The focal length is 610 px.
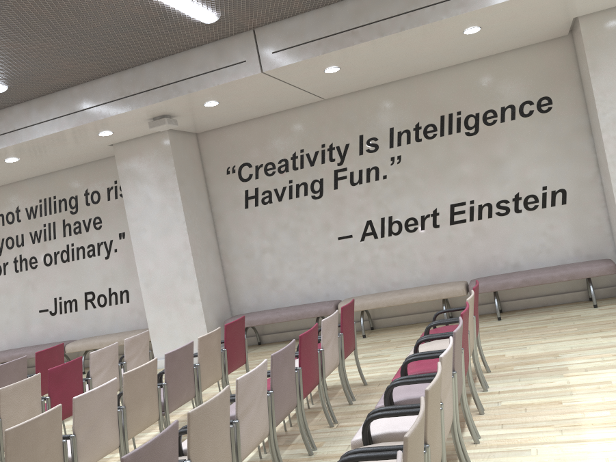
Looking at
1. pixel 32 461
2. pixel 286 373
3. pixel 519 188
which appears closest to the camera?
pixel 32 461

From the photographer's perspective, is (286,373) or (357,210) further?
(357,210)

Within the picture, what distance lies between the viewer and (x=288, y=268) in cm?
948

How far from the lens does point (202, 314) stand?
906cm

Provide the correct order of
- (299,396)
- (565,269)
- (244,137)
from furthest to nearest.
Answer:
1. (244,137)
2. (565,269)
3. (299,396)

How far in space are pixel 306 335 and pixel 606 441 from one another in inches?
85.7

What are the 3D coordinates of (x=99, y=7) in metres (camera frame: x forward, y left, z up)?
(5.48, 1.88, 2.02)

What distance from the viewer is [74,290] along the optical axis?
35.7ft

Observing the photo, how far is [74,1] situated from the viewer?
5.24 meters

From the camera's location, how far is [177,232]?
358 inches

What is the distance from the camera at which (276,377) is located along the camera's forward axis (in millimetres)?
4215

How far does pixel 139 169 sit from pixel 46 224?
2.85m

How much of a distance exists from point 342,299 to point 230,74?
3906 millimetres

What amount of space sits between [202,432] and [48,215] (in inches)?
347

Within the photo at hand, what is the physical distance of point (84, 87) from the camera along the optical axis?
763 centimetres

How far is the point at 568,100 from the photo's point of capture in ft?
26.1

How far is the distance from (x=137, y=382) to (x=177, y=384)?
580mm

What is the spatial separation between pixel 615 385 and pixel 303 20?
469cm

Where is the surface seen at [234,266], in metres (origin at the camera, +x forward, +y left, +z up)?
(9.79, 1.19, -0.58)

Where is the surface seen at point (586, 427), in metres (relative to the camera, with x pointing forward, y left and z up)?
(4.09, -1.88, -1.33)

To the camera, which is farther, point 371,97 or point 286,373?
point 371,97

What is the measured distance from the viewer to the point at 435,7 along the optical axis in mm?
6145

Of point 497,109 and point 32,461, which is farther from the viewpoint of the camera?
point 497,109
